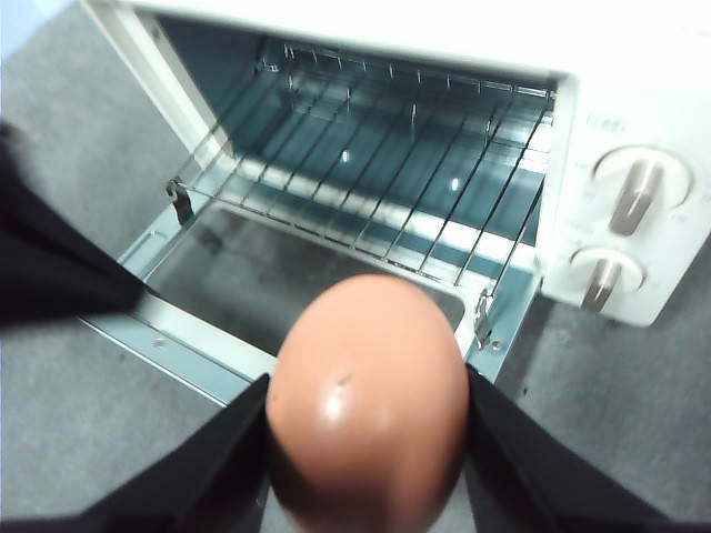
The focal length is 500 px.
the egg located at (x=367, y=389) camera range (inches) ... 3.4
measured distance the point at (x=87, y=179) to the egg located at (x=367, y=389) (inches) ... 20.3
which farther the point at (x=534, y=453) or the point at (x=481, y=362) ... point at (x=481, y=362)
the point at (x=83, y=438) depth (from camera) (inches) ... 14.3
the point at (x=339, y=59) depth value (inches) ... 16.8
